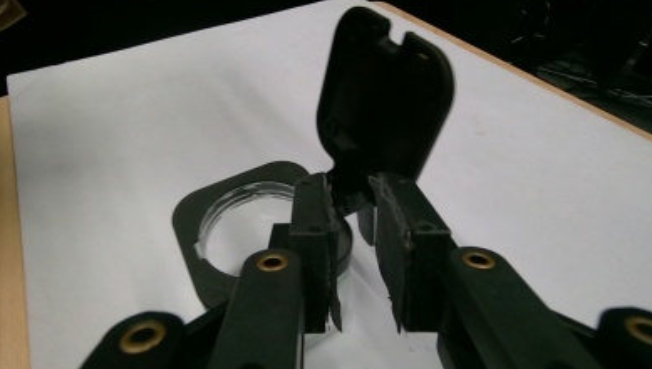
Which of point column 87, row 227 and the lid located at column 386, row 94 is the camera farther from?
Answer:
Point column 87, row 227
Could you check if point column 589, row 212 is closer to the camera than 40 cm? (yes/no)
Answer:
Yes
From the camera's point of view, is point column 66, row 94 or point column 104, row 228 farther away?
Answer:
Point column 66, row 94
closer one? point column 213, row 143 / point column 503, row 76
Answer:
Point column 213, row 143
What's the depth of point column 493, row 9 in this frame? No need to be exact.
Answer:
145 cm
Give an estimate of the distance between point column 503, row 76 and the lid located at column 386, row 94. No need to be exact.
Answer:
34 cm
